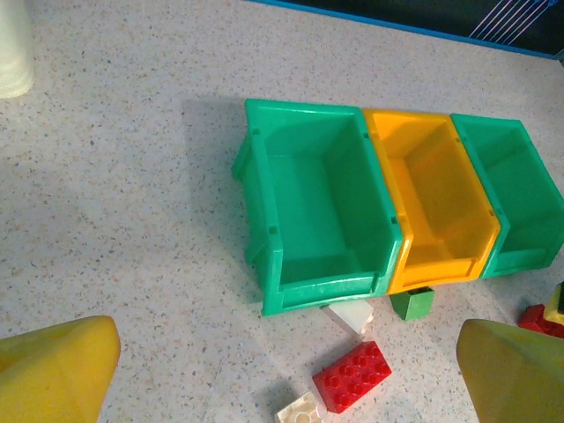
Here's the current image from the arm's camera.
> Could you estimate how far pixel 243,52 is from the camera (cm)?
43.5 centimeters.
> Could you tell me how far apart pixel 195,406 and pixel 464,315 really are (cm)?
29.6 centimeters.
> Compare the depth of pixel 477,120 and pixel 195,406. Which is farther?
Pixel 477,120.
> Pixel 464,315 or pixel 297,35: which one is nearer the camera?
Pixel 464,315.
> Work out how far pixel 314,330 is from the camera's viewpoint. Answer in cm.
31.6 centimeters.
